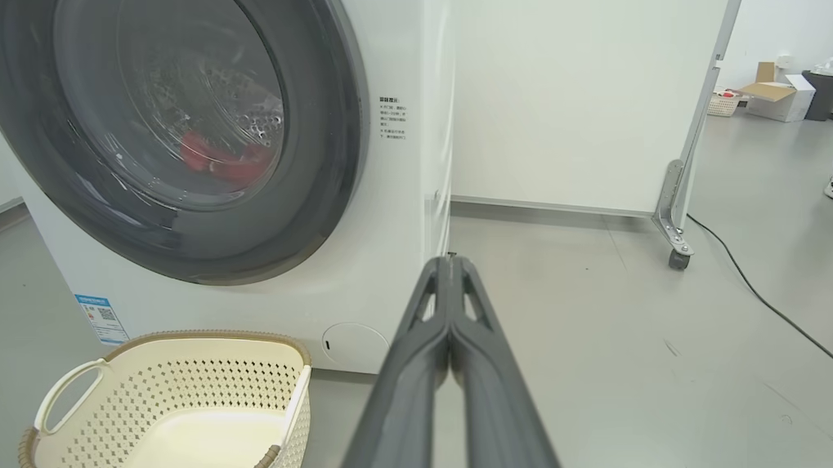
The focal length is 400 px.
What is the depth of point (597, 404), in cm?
63.2
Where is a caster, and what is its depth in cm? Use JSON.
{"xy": [678, 260], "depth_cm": 97.6}
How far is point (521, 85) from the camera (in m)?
0.964
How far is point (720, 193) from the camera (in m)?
1.429
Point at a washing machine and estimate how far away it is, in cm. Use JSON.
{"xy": [217, 72], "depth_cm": 47.5}
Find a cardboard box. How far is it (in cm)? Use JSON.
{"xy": [780, 103], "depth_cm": 256.2}
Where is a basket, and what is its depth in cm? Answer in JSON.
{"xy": [173, 450], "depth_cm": 54.1}
